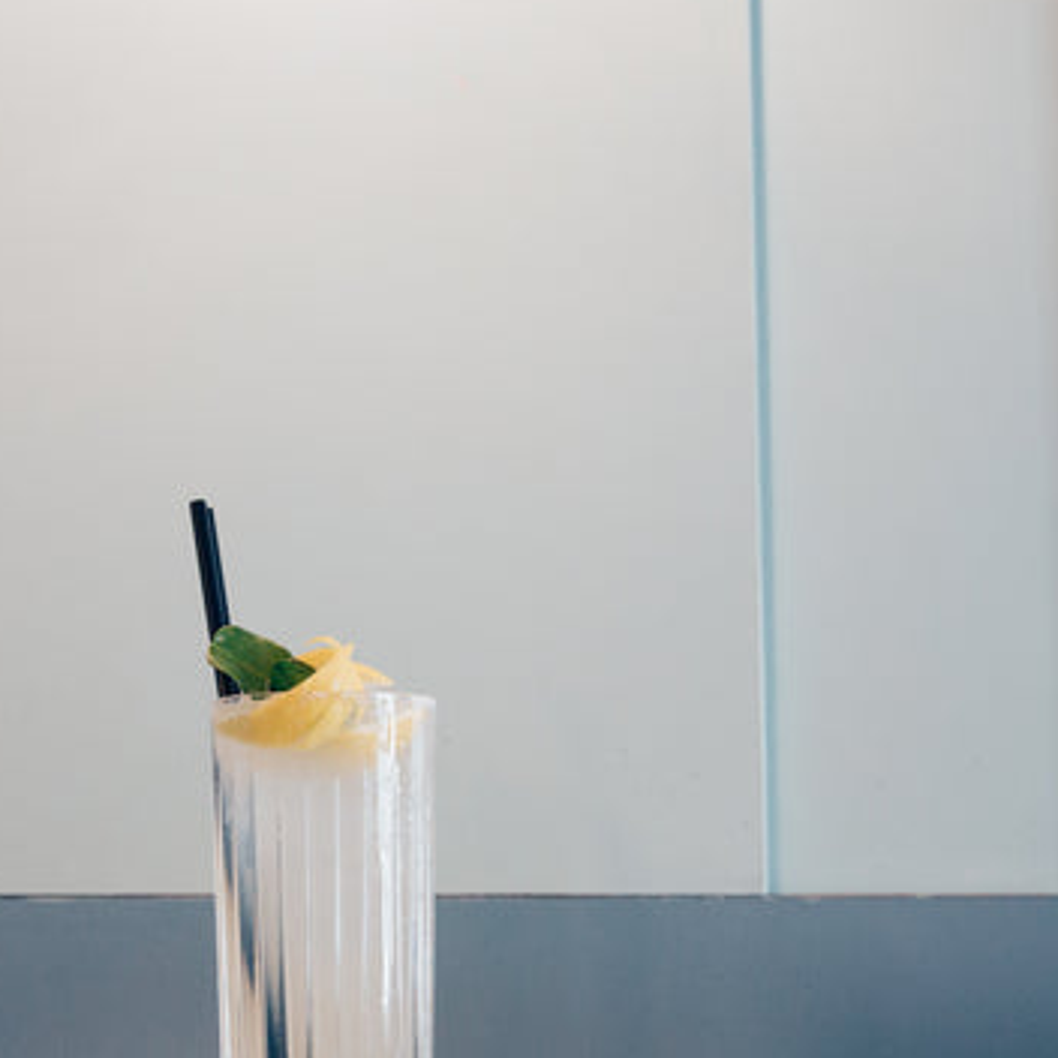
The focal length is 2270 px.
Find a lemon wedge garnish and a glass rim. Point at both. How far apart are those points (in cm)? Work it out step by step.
Lemon wedge garnish: at (311, 704), depth ≈ 70.2 cm
Glass rim: at (353, 695), depth ≈ 70.8 cm
Offset across the image ≈ 1.3 cm
Depth offset = 70.8 − 70.2 = 0.6 cm
Distance = √(offset across the image² + depth offset²) = √(1.3² + 0.6²) = 1.4 cm
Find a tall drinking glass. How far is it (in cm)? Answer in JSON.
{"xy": [329, 930], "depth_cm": 70.5}
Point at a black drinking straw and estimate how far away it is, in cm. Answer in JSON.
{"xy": [211, 584], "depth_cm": 75.9}
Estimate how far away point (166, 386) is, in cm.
96.2
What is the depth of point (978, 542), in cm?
97.2
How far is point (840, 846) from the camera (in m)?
0.959
